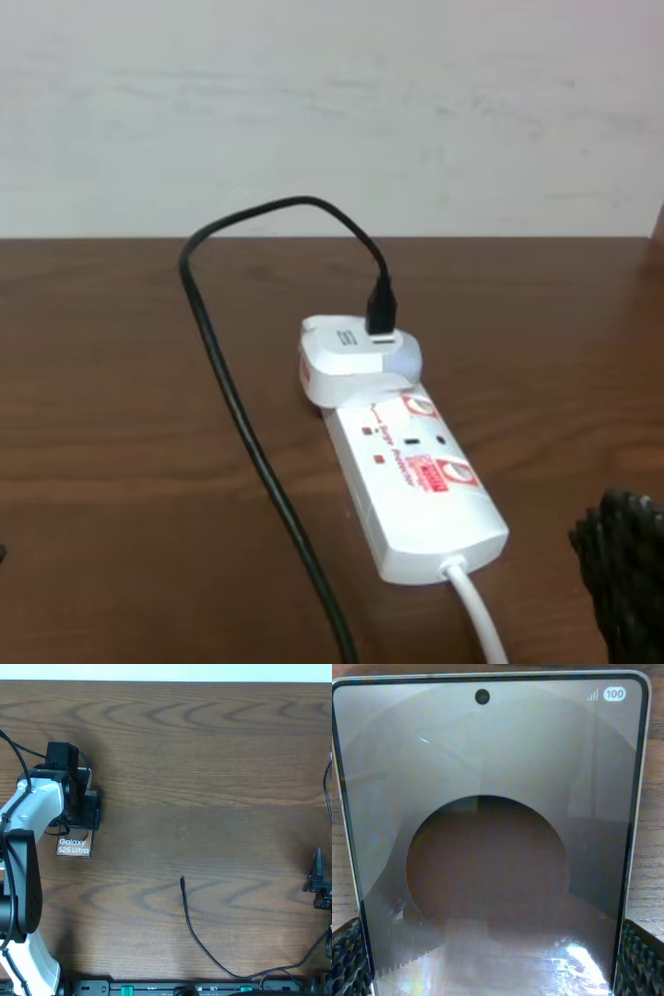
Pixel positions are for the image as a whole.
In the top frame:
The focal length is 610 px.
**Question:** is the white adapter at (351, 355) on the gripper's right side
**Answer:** Yep

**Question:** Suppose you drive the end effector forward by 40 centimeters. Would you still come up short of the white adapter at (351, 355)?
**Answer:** Nope

